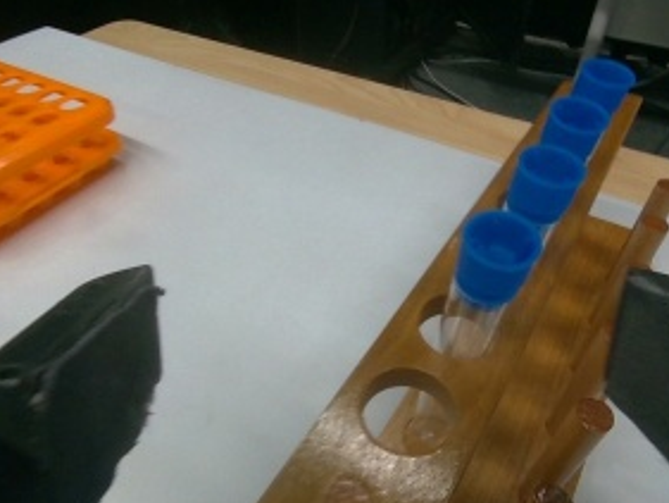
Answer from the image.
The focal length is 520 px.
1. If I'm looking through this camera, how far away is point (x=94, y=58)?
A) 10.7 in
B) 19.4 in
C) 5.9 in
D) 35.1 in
B
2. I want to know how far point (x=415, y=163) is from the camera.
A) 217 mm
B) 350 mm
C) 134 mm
B
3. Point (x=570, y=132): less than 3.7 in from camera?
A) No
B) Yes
A
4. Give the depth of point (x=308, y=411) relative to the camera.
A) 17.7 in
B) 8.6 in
B
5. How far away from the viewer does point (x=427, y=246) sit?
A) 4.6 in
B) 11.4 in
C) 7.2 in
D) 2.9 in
B
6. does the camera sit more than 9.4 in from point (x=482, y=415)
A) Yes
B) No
B
